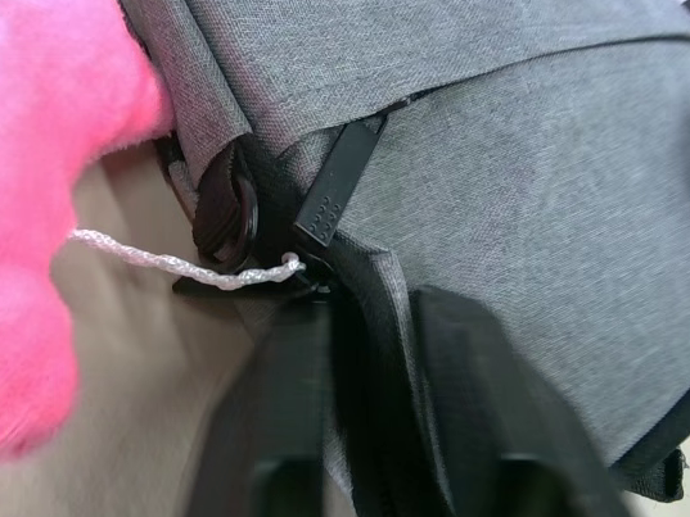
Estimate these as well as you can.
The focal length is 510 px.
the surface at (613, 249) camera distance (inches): 4.9
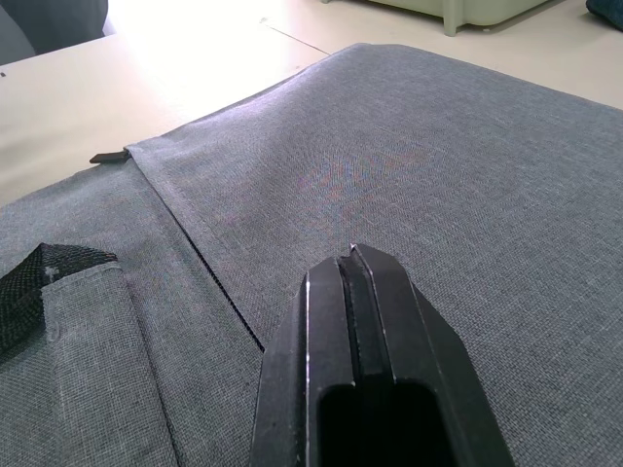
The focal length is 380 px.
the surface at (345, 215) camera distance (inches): 5.3
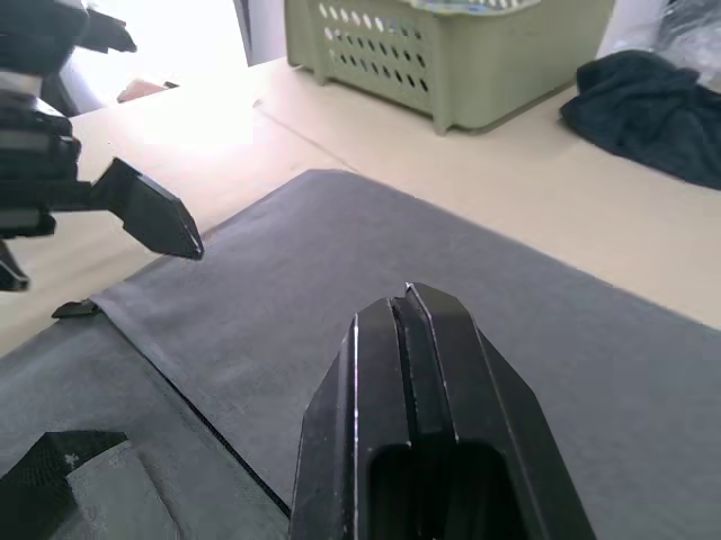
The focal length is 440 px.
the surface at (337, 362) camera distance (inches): 2.8
